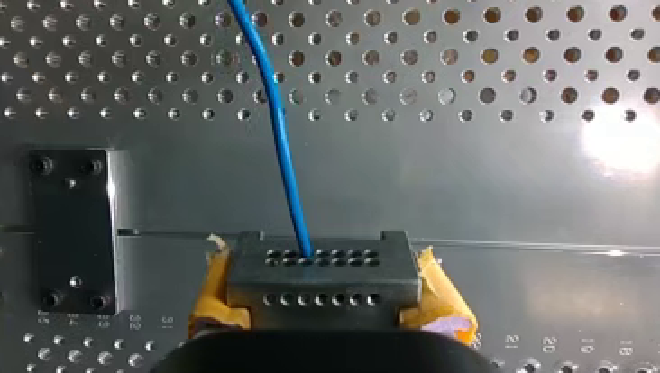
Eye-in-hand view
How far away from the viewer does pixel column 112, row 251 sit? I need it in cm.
Around 31.6 cm
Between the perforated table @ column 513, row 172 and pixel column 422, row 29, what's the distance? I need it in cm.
Around 8.8 cm
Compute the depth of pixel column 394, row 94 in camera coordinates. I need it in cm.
Around 29.1 cm
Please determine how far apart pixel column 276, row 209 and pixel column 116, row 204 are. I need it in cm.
Around 9.6 cm
